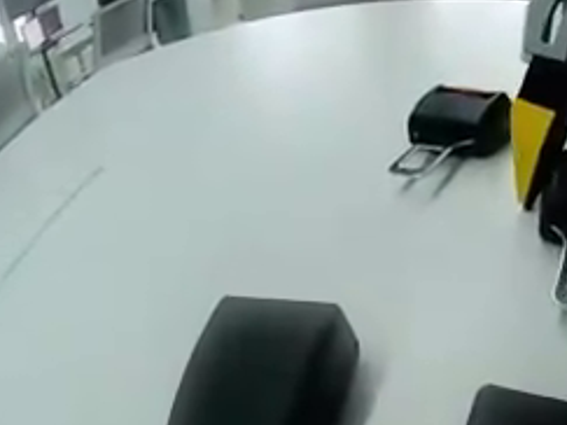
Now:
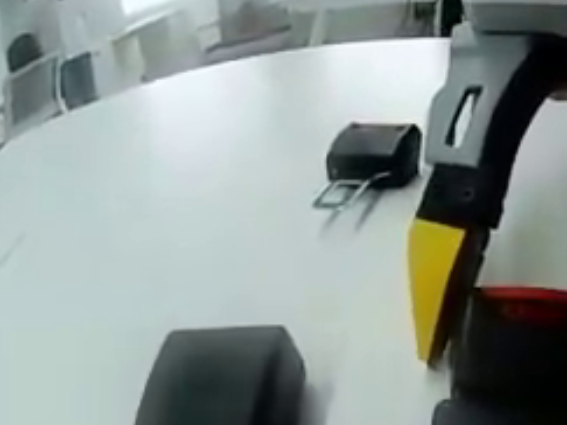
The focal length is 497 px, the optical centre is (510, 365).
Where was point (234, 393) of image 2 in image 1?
[281, 368]
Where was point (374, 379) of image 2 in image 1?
[428, 363]
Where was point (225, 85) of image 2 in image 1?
[316, 33]
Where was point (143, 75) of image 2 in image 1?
[240, 14]
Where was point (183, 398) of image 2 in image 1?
[229, 368]
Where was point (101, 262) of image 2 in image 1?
[171, 209]
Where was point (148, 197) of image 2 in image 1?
[225, 144]
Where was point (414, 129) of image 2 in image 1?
[502, 98]
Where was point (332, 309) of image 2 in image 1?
[396, 283]
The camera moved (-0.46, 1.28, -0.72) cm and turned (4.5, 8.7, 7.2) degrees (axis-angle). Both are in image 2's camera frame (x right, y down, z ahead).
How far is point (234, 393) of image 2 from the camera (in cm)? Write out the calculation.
Same point in image 1: (281, 368)
Lens distortion: too large to triangulate
Estimated depth ~ 12.7 cm
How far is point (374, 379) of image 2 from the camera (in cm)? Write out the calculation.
Same point in image 1: (428, 363)
Lens distortion: small
Corrected for the turn = (428, 363) rotated by (-4.5, -8.7, -7.2) degrees = (350, 418)
Disparity in y = 418 - 379 = 39 px
Pixels from centre = 418 - 365 = 53 px
Depth = (focal length * move down - pixels from centre * move ahead) / disparity = (497 * 1.28 - 53 * (-0.72)) / 39 = (636.16 - (-38.16)) / 39 = 674.32 / 39 = 17.3 cm
